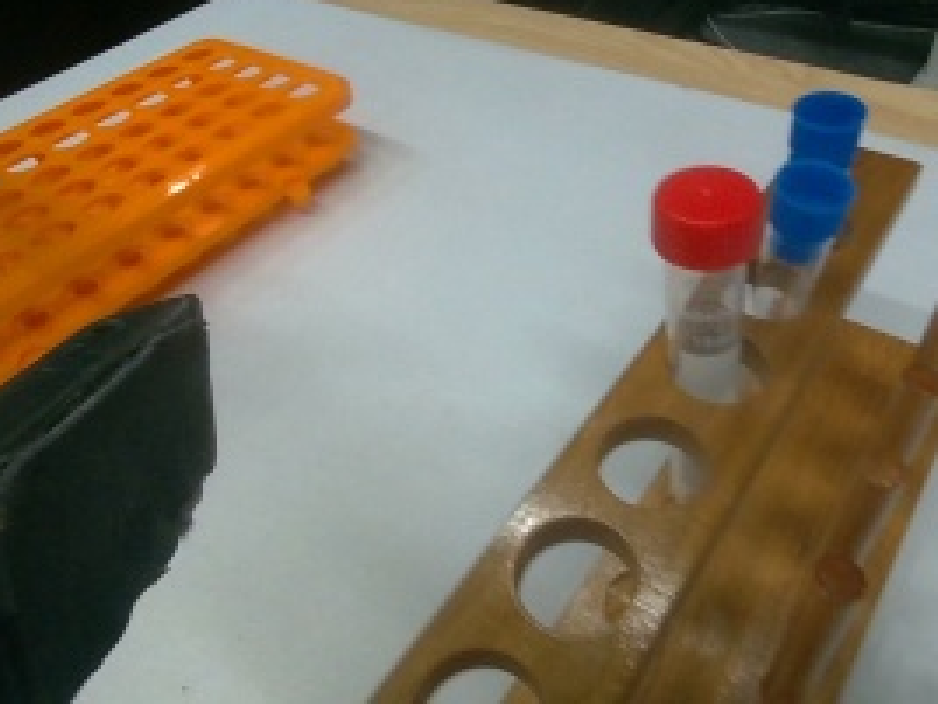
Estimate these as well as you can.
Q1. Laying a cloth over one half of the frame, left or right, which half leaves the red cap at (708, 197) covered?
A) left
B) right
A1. B)

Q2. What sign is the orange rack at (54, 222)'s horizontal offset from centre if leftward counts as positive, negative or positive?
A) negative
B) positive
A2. B)

